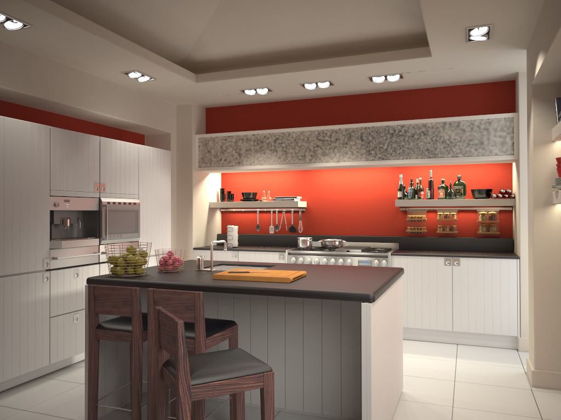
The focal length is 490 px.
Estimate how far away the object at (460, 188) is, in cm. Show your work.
Edge pixels: (459, 174), (460, 198)
True size ≈ 29.7 cm
Size in pixels = sqrt((460 - 459)^2 + (198 - 174)^2) = 24 px
Distance from the camera = focal length * true size / size in pixels = 490 * 29.7 / 24 = 606.4 cm
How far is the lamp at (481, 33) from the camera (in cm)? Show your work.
Edge pixels: (466, 34), (492, 32)
True size ≈ 21.5 cm
Size in pixels = sqrt((492 - 466)^2 + (34 - 32)^2) = 26 px
Distance from the camera = focal length * true size / size in pixels = 490 * 21.5 / 26 = 405.2 cm
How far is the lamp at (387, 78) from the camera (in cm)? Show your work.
Edge pixels: (370, 80), (402, 77)
True size ≈ 36.1 cm
Size in pixels = sqrt((402 - 370)^2 + (80 - 77)^2) = 32 px
Distance from the camera = focal length * true size / size in pixels = 490 * 36.1 / 32 = 552.8 cm
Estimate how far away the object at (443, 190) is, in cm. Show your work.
Edge pixels: (442, 178), (443, 198)
True size ≈ 25.2 cm
Size in pixels = sqrt((443 - 442)^2 + (198 - 178)^2) = 20 px
Distance from the camera = focal length * true size / size in pixels = 490 * 25.2 / 20 = 617.4 cm
